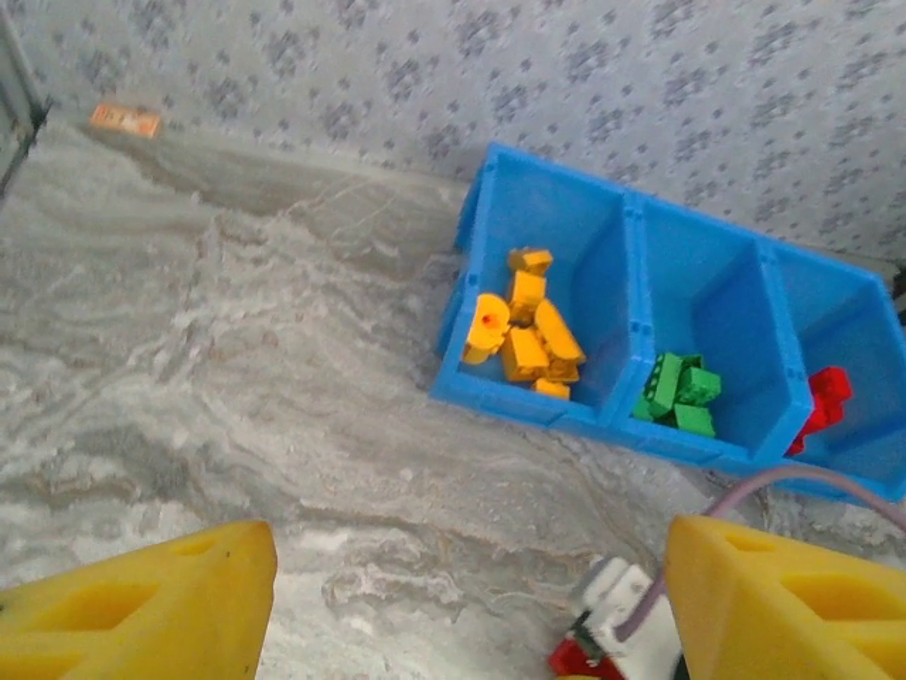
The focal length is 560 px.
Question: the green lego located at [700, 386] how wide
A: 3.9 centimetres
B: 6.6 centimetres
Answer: A

